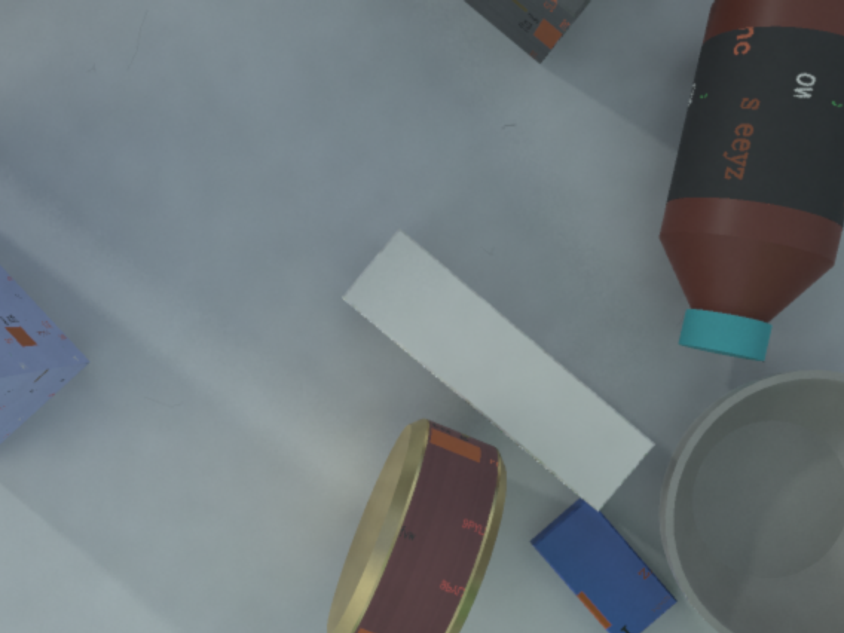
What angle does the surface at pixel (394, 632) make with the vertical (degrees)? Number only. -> 63
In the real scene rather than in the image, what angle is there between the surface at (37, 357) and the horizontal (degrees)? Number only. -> 90
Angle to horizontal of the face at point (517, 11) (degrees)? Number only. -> 90
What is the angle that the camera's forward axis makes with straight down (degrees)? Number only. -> 4
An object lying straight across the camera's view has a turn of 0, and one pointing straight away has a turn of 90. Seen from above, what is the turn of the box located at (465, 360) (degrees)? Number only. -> 40
